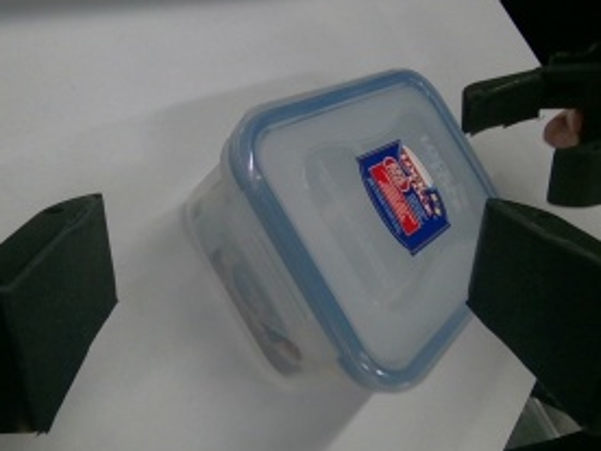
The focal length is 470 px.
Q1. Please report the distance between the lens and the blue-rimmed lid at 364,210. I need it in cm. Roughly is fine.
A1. 15cm

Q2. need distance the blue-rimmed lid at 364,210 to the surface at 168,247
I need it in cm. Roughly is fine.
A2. 7cm

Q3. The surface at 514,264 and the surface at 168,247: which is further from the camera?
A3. the surface at 168,247

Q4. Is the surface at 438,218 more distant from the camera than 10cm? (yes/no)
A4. yes

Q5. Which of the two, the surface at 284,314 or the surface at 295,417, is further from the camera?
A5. the surface at 295,417

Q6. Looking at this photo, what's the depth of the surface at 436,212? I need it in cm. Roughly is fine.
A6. 17cm

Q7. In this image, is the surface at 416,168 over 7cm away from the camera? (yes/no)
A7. yes

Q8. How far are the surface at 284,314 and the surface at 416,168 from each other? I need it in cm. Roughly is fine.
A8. 7cm

